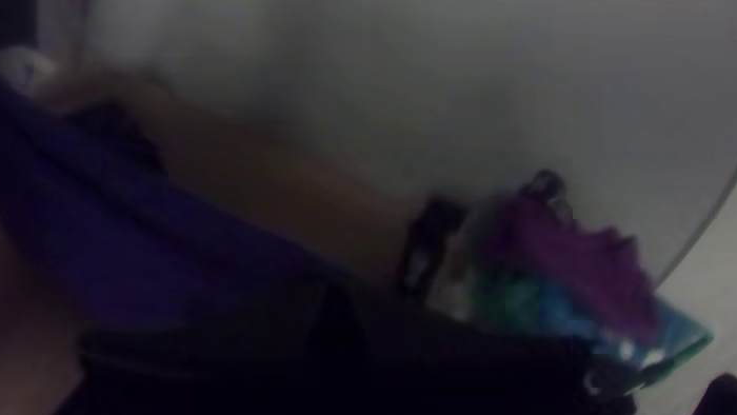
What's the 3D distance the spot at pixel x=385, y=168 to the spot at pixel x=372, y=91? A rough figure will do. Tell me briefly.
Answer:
16 centimeters or so.
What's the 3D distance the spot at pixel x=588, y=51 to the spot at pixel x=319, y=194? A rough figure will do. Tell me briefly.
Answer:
52 centimeters or so.
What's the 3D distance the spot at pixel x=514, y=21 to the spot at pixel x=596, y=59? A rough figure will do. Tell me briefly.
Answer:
16 centimeters or so.
